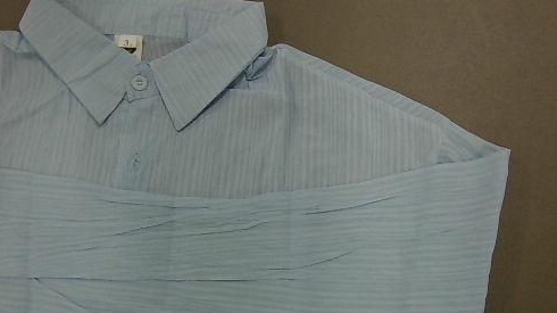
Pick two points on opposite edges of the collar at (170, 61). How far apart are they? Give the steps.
True size: about 17.8 cm
Opposite edges: (40, 56), (246, 65)
Size in the image = sqrt((246 - 40)^2 + (65 - 56)^2) = 206 px
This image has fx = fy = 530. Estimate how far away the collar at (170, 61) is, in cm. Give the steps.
Depth = focal length * true size / size in the image = 530 * 17.8 / 206 = 45.8 cm
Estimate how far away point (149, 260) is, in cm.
40.7
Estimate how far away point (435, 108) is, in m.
0.414
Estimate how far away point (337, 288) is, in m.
0.392
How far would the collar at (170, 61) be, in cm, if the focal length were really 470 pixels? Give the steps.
Depth = focal length * true size / size in the image = 470 * 17.8 / 206 = 40.6 cm
